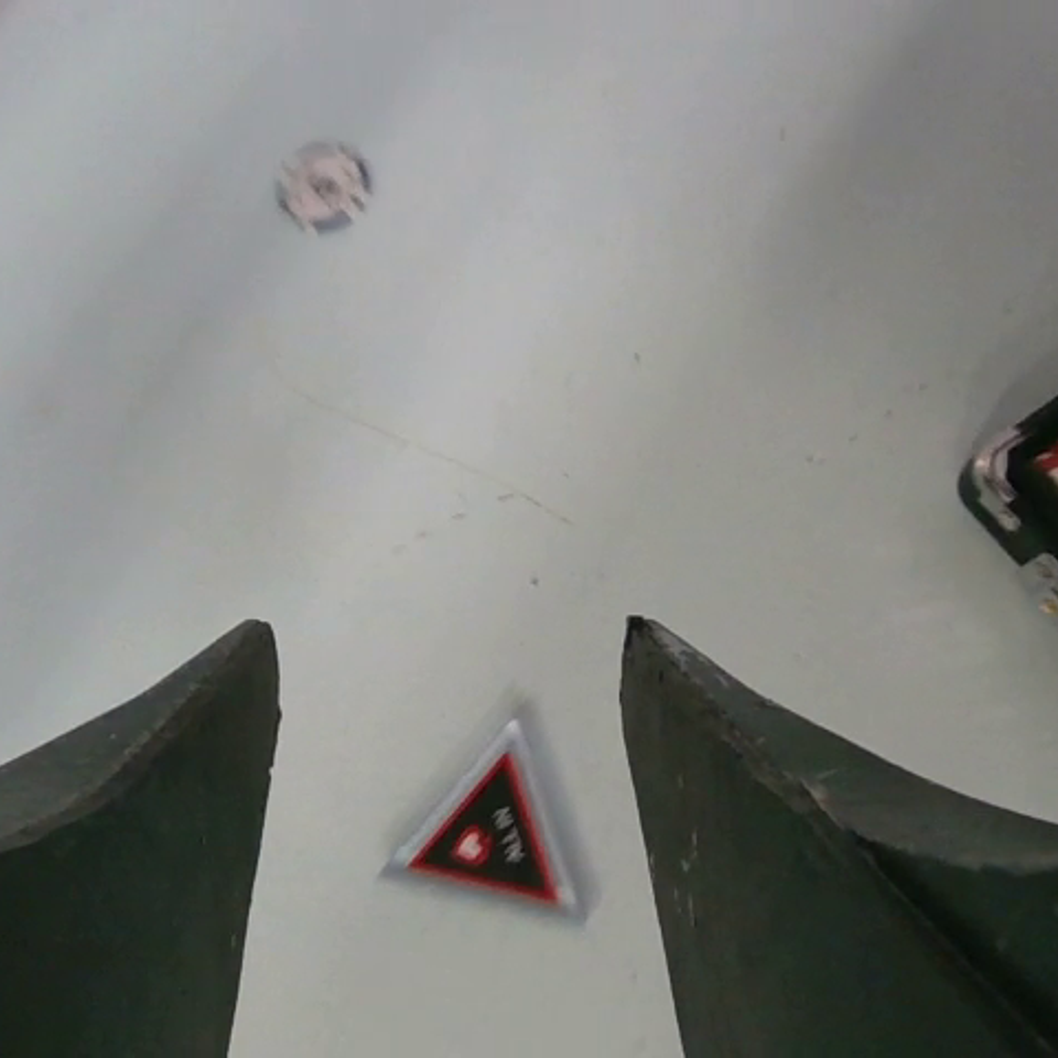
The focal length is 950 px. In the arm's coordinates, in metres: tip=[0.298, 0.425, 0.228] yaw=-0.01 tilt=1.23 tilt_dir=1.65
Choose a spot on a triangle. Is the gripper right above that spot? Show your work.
Triangle: pixel (486, 843)
Where the gripper would land: (576, 762)
Gap right in the image ~ -0.031 m
Gap up in the image ~ -0.027 m
Image right, in the arm's axes = (cos(yaw), sin(yaw)) = (cos(-0.01), sin(-0.01)) = (1.000, -0.010)
Image up, in the arm's axes = (-sin(yaw), cos(yaw)) = (0.010, 1.000)
Move = gap right * image right + gap up * image up = -0.031 * (1.000, -0.010) + (-0.027) * (0.010, 1.000) = (-0.031, -0.027) m
Goal = tip + move = (0.298, 0.425) + (-0.031, -0.027) = (0.267, 0.398) m
Distance to move = sqrt((-0.031)**2 + (-0.027)**2) = 0.041 m
Lined up (within 0.02 m)? 0.041 >= 0.02, so no
